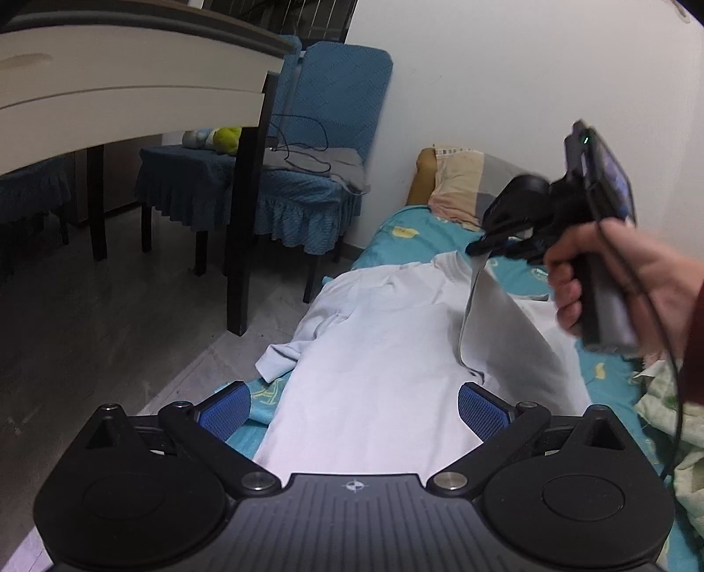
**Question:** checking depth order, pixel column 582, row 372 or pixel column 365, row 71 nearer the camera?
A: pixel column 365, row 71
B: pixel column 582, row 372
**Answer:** B

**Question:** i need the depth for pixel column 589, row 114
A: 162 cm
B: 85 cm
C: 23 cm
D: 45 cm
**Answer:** B

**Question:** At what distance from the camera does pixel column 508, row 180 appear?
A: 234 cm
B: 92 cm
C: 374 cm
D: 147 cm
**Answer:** B

